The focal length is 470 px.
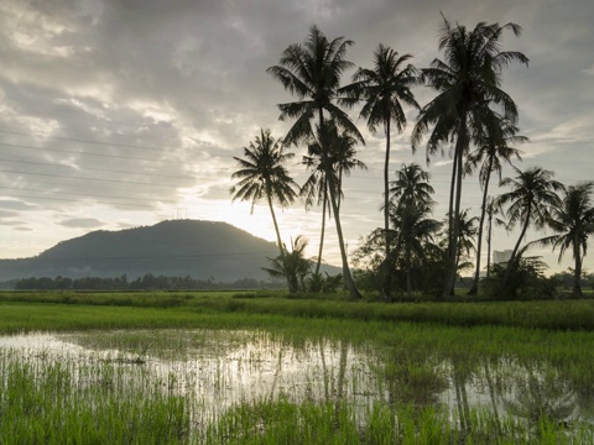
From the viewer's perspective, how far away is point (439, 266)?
87.1ft

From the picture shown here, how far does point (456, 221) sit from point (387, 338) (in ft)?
38.0

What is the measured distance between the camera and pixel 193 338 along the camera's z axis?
12.9 meters

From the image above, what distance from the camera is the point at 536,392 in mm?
6696

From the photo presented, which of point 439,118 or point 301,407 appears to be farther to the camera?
point 439,118

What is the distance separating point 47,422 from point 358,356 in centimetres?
630

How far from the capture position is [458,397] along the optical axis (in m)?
6.46

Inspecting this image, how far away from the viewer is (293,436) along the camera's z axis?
15.5ft

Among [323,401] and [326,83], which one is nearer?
[323,401]

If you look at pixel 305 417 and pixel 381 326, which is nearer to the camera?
pixel 305 417

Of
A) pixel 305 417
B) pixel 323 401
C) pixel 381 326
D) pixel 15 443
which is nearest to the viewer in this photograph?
pixel 15 443

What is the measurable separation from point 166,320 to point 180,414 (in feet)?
40.0

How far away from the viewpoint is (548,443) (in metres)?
4.13

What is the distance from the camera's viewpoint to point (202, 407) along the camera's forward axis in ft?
19.3

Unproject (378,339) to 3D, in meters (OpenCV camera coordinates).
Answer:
(2.06, 2.97, 12.08)

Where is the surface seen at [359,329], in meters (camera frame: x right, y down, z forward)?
(1.82, 3.12, 13.83)

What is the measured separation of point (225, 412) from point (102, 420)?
134 cm

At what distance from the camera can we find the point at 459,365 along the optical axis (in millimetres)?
8634

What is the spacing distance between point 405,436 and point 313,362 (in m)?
4.84

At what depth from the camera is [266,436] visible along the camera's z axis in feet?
14.6

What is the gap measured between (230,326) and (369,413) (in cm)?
1069

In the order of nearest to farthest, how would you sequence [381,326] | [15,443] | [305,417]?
[15,443] < [305,417] < [381,326]

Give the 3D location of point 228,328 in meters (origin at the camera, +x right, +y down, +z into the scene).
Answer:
(-2.25, 3.46, 15.45)
